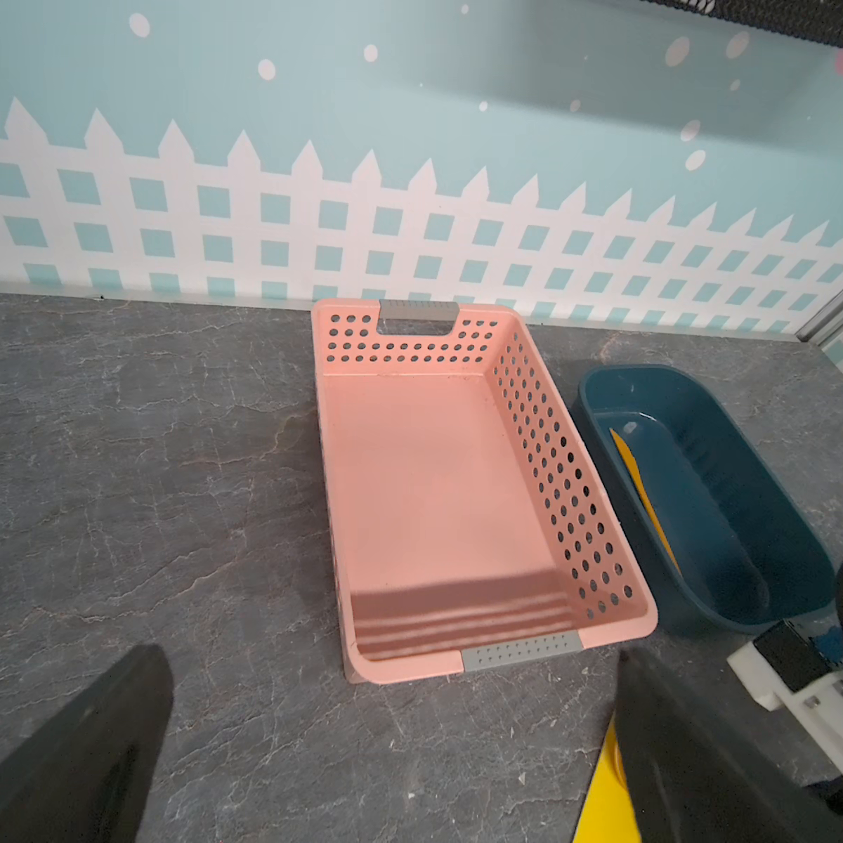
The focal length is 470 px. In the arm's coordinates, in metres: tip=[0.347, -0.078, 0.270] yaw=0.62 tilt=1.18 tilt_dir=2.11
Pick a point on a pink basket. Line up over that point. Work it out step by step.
Pink basket: at (485, 566)
Spot straight below the gripper: (303, 789)
Gap right in the image ≈ 0.137 m
Gap up in the image ≈ 0.140 m
Image right, in the arm's axes = (cos(yaw), sin(yaw)) = (cos(0.62), sin(0.62)) = (0.814, 0.581)
Image up, in the arm's axes = (-sin(yaw), cos(yaw)) = (-0.581, 0.814)
Move = gap right × image right + gap up × image up = 0.137 × (0.814, 0.581) + 0.140 × (-0.581, 0.814) = (0.030, 0.194) m
New position = tip + move = (0.347, -0.078) + (0.030, 0.194) = (0.377, 0.116) m
Length of the move = √(0.030² + 0.194²) = 0.196 m
Lined up to begin with (within 0.02 m)? 0.196 ≥ 0.02, so no
